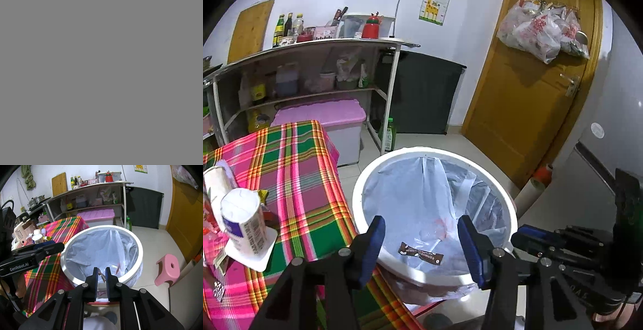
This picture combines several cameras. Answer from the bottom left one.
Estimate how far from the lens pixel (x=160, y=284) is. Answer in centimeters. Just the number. 51.4
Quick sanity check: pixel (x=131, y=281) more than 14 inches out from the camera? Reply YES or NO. NO
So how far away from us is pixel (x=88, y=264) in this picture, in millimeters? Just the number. 334
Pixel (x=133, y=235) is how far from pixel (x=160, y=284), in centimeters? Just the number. 64.0
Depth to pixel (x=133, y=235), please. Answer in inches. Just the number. 9.2
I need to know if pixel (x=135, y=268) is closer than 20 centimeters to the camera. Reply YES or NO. YES
